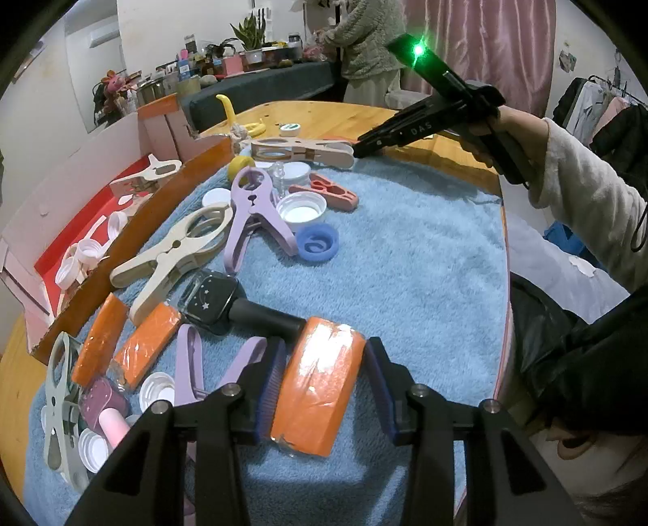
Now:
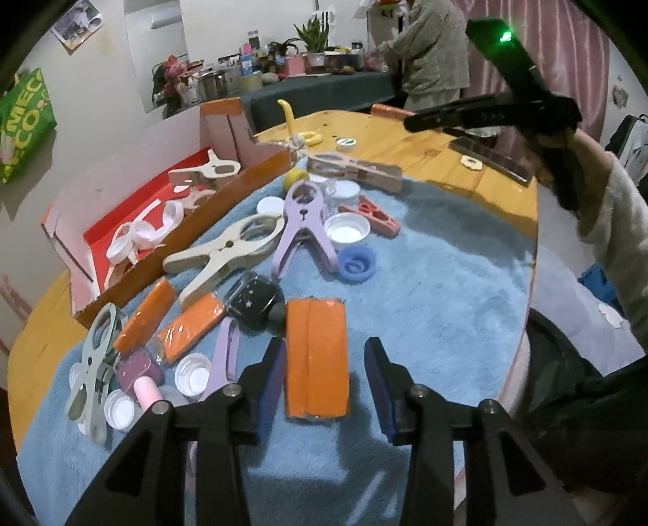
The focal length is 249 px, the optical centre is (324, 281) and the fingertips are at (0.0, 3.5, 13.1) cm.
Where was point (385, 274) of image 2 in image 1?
[351, 249]
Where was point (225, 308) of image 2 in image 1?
[182, 316]
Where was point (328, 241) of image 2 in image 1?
[283, 224]
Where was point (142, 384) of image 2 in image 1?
[108, 418]
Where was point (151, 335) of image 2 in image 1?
[109, 360]
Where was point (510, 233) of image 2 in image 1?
[474, 191]
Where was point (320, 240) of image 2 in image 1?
[274, 223]
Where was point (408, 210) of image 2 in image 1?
[363, 182]
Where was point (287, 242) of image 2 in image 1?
[238, 231]
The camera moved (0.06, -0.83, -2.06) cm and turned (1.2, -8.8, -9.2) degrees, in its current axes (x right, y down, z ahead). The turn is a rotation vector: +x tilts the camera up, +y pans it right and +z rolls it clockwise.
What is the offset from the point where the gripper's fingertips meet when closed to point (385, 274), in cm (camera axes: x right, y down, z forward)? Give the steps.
Match in image 1: (351, 249)
Lens distortion: small
Without the rotation = (351, 249) rotated by (-1.2, 8.8, 9.2) degrees = (395, 261)
Disparity in y = 261 - 274 = -13 px
Pixels from centre = 261 - 281 = -20 px
Depth = (focal length * move down - pixels from centre * move ahead) / disparity = (249 * (-0.83) - (-20) * (-2.06)) / (-13) = (-206.67 - 41.2) / (-13) = -247.87 / (-13) = 19.1 cm
Right of the camera = (x - centre x) * depth / focal length = (385 - 324) * 19.1 / 249 = 4.7 cm
Down from the camera = (y - centre y) * depth / focal length = (274 - 281) * 19.1 / 249 = -0.5 cm
Offset = (right, down, depth) - fingertips = (4.7, -0.5, 19.1) - (0.0, 3.5, 13.1) = (4.7, -4.0, 6.0) cm
Would the fingertips close on that exact spot? no
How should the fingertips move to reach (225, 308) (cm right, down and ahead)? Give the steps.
Match in image 1: (182, 316)
Lens distortion: too large to triangulate
Depth: about 16.4 cm
Right of the camera: about -6.9 cm
Down from the camera: about 2.0 cm
Offset = (right, down, depth) - fingertips = (-6.9, 2.0, 16.4) - (0.0, 3.5, 13.1) = (-6.9, -1.5, 3.3) cm
Would the fingertips close on that exact spot? no
